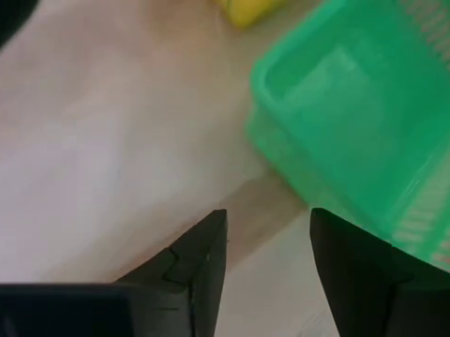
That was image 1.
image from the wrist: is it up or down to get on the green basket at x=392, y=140 up
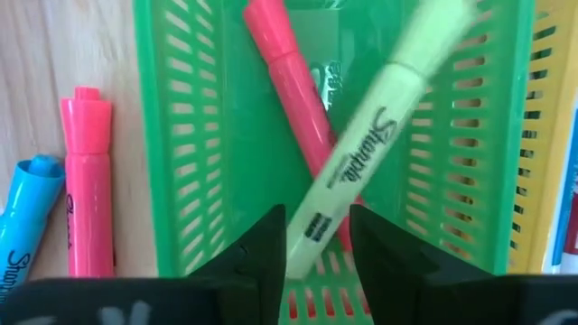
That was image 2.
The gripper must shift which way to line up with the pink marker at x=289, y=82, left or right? left
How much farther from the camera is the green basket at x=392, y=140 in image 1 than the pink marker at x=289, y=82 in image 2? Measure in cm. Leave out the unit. 4.1
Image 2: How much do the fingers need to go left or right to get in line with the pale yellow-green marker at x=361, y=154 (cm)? right by 1.4
